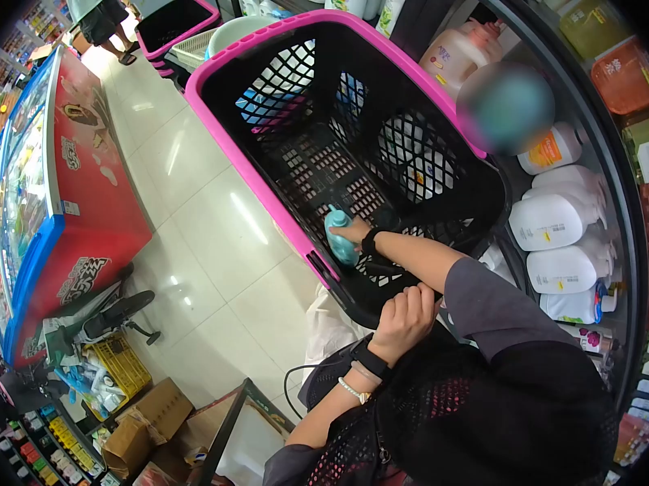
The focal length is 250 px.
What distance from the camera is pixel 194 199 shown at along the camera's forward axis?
3.976 ft

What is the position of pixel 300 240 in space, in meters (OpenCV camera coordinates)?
(-0.032, -0.003, 0.325)

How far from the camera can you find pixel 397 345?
311 mm

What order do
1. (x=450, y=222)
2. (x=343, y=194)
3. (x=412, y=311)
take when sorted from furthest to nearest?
(x=343, y=194), (x=450, y=222), (x=412, y=311)

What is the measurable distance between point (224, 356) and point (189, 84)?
4.363ft

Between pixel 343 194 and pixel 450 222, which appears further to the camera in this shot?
pixel 343 194

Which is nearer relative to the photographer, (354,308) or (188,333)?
(354,308)

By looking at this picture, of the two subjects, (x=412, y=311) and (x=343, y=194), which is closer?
(x=412, y=311)

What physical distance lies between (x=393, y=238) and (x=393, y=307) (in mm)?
127

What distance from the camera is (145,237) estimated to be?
1.18 m

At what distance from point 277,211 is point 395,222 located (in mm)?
550

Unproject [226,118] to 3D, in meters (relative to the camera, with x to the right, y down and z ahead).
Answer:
(-0.209, -0.268, 0.454)

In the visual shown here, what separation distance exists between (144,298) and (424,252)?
1.45m

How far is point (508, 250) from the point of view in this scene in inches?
18.56

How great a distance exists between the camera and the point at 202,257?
4.024 feet

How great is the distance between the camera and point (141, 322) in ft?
3.56

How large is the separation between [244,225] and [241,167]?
0.94 meters

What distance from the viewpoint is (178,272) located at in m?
1.22

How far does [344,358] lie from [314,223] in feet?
1.58

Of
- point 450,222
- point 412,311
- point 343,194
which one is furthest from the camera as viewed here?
point 343,194

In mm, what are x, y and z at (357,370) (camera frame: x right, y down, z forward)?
(49, 188, 331)

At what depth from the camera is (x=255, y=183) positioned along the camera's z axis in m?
0.32

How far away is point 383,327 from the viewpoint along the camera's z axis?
1.025 ft
